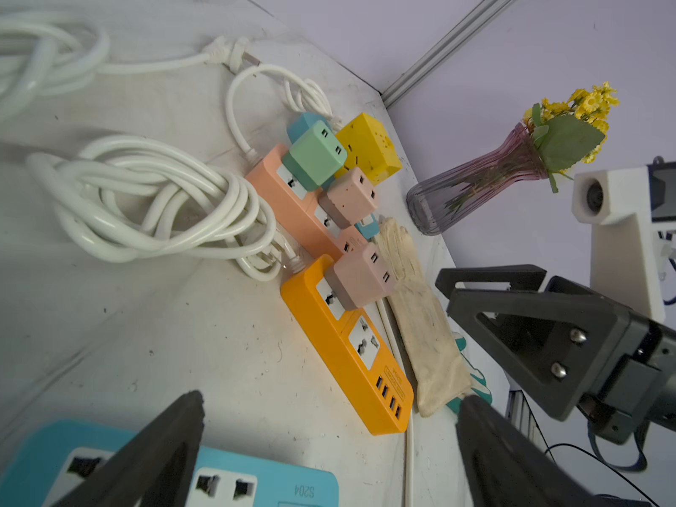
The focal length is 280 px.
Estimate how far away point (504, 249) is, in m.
0.636
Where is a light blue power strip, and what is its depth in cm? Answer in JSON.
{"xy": [289, 484], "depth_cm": 15.8}
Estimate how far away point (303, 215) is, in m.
0.267
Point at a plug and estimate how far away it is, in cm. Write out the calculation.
Pixel: (351, 199)
Edge pixels: (330, 216), (370, 181)
Span in the image = √((370 − 330)² + (216 − 181)²) = 53 px
Physical span ≈ 5.1 cm
Depth = focal length × physical span / span in the image = 280 × 5.1 / 53 = 26.9 cm
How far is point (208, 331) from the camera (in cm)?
18.9
